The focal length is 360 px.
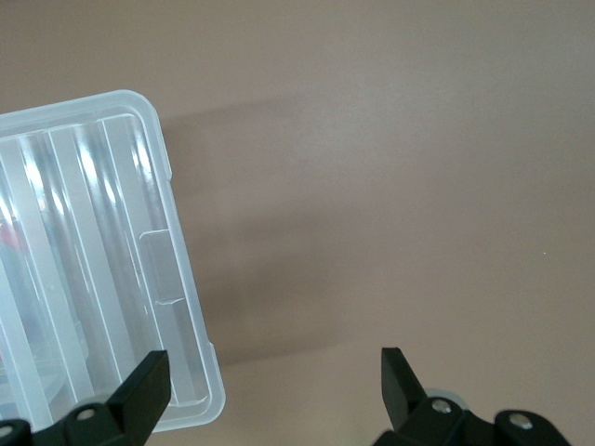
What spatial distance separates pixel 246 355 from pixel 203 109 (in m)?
0.412

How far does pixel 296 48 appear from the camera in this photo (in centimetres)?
54.1

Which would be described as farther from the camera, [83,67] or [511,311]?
[511,311]

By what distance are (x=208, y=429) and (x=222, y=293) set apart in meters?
0.258

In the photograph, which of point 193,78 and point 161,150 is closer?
point 161,150

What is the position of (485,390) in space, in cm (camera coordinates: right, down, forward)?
(32.7, 29.3, 62.7)

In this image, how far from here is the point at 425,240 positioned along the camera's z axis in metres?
0.586

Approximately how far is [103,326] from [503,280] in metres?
0.598

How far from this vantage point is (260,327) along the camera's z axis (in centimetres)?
60.8

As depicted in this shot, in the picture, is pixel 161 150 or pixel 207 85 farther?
pixel 207 85

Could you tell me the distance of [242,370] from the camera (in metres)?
0.620

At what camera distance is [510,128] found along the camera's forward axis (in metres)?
0.560

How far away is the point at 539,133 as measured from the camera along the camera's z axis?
0.561 metres

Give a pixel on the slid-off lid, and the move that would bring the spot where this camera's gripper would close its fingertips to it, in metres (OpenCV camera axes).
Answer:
[103,269], offset (-0.213, -0.008, 0.244)

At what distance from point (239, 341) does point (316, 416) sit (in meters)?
0.195

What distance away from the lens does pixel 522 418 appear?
9.5 cm

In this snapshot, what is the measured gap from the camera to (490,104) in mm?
554

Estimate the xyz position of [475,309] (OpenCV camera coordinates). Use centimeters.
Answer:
(29.7, 14.5, 60.5)
